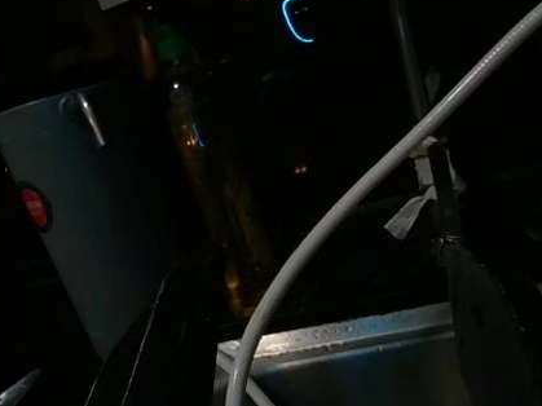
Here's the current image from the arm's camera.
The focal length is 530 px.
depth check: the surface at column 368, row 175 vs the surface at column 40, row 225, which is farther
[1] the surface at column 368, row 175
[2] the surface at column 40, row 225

2

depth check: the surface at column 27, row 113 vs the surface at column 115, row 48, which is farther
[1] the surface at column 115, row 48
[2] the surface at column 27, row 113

1

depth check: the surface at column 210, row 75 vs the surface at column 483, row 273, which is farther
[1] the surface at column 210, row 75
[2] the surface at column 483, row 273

1

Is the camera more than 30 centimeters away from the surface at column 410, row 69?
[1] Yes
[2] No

1

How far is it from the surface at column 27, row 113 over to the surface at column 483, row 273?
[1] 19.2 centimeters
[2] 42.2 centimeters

2

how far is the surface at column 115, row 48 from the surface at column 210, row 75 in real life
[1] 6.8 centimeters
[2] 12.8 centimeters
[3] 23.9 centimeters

2

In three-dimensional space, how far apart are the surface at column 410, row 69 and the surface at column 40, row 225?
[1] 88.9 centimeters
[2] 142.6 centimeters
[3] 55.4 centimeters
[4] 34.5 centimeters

4

